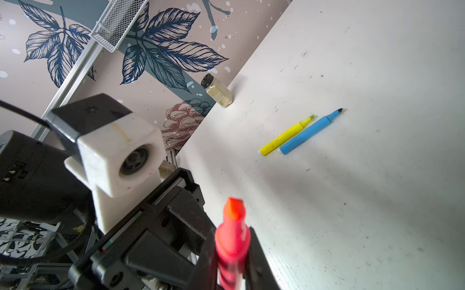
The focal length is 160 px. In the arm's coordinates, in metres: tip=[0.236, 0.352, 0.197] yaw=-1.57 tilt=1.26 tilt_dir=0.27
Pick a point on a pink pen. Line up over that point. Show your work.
Pink pen: pixel (233, 232)
Spot straight below the gripper: (323, 263)
Offset right in the image ≈ 0.023 m (as if seen from straight overhead; perspective puts the point's pixel left of the landing spot)
Offset up in the image ≈ -0.006 m (as if seen from straight overhead; perspective puts the point's pixel above the landing spot)
Image right, in the arm's axes = (cos(yaw), sin(yaw)) = (cos(-1.57), sin(-1.57)) = (0.001, -1.000)
Image up, in the arm's axes = (-sin(yaw), cos(yaw)) = (1.000, 0.001)
Move = offset right × image right + offset up × image up = 0.023 × (0.001, -1.000) + (-0.006) × (1.000, 0.001) = (-0.006, -0.023) m
Goal = tip + move = (0.236, 0.352) + (-0.006, -0.023) = (0.230, 0.329) m
Length of the move = √((-0.006)² + (-0.023)²) = 0.024 m
Lined up already (within 0.02 m)? 0.024 ≥ 0.02, so no
